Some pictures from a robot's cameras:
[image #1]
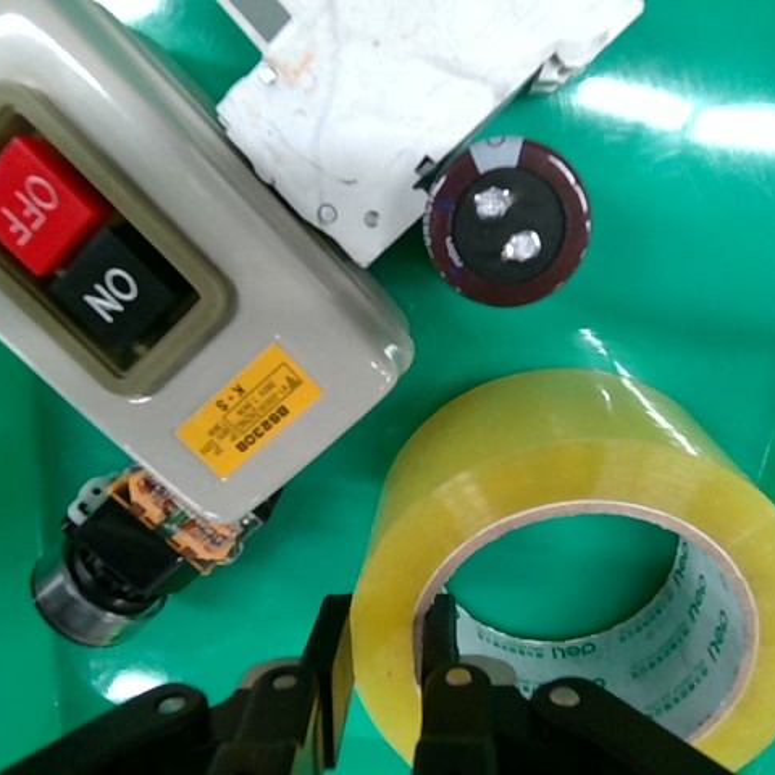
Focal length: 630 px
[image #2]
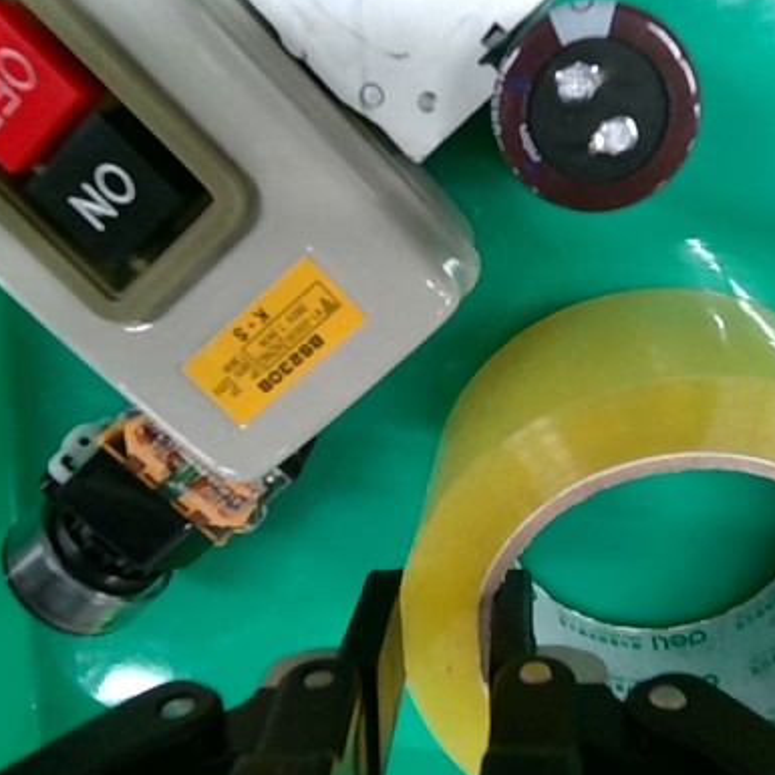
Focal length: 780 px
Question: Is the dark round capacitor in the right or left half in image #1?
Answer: Right.

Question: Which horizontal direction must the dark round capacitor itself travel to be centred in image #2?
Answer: Left.

